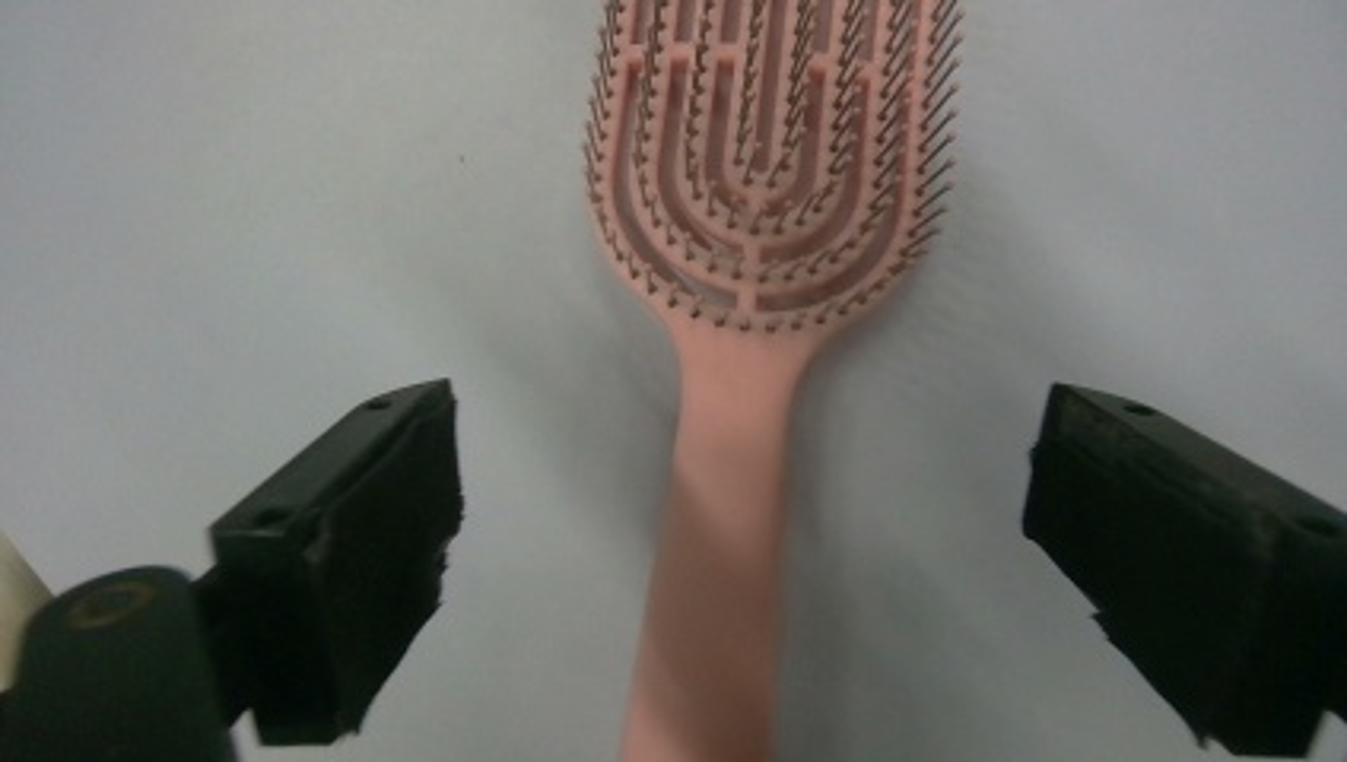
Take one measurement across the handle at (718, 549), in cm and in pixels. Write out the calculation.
Real size ≈ 2.2 cm
Endpoints: (658, 544), (778, 555)
Size in the image = √((778 − 658)² + (555 − 544)²) = 121 px
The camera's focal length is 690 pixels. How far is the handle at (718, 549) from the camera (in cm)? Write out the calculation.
Distance from the camera = focal length × real size ÷ size in the image = 690 × 2.2 ÷ 121 = 12.5 cm
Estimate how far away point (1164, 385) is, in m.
0.146
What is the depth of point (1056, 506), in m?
0.087
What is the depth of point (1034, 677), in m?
0.143
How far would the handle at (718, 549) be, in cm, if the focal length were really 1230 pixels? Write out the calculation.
Distance from the camera = focal length × real size ÷ size in the image = 1230 × 2.2 ÷ 121 = 22.4 cm
